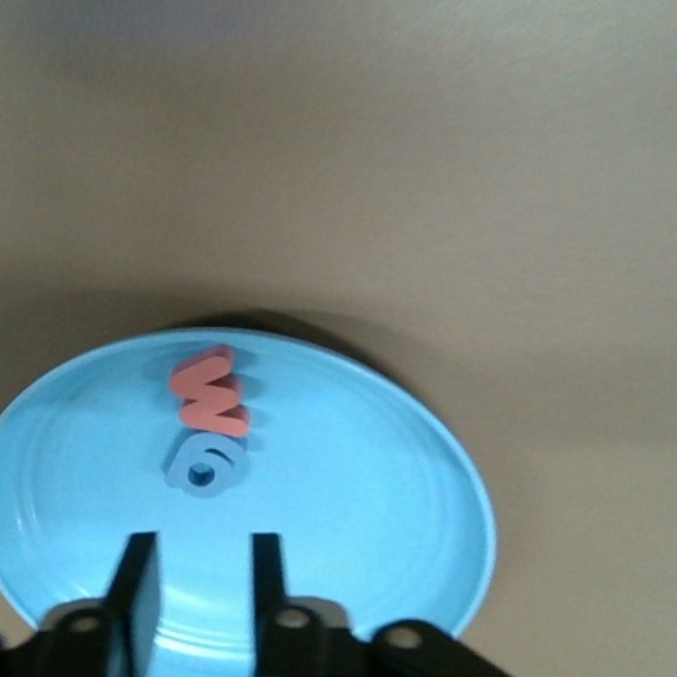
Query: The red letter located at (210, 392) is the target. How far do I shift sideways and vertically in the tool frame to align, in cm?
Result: left 0.1 cm, then up 3.0 cm
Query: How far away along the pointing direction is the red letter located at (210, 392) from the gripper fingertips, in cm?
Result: 6.7 cm
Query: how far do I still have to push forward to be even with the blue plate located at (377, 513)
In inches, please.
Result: 3.5 in
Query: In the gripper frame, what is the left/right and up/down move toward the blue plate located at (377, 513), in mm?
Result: right 63 mm, then down 23 mm
